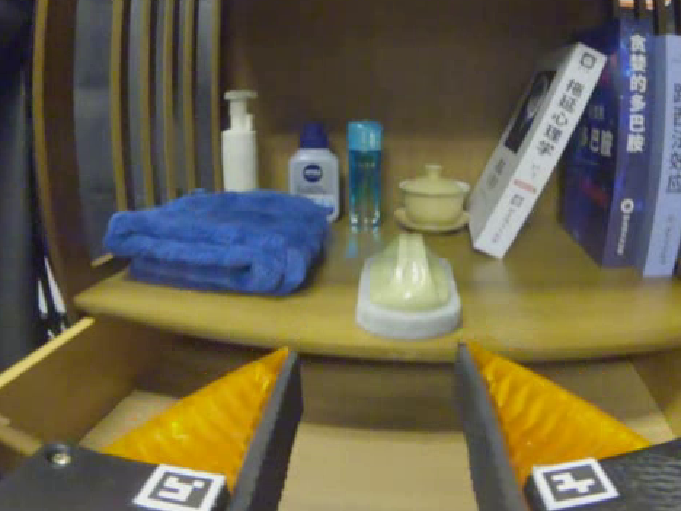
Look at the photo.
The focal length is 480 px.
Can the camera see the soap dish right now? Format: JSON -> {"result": true}
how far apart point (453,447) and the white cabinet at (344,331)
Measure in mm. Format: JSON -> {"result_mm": null}
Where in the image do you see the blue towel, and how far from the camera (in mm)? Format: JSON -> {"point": [220, 240], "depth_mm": 371}
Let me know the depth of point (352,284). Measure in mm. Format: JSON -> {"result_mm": 412}
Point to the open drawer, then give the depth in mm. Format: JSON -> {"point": [34, 385], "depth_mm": 301}
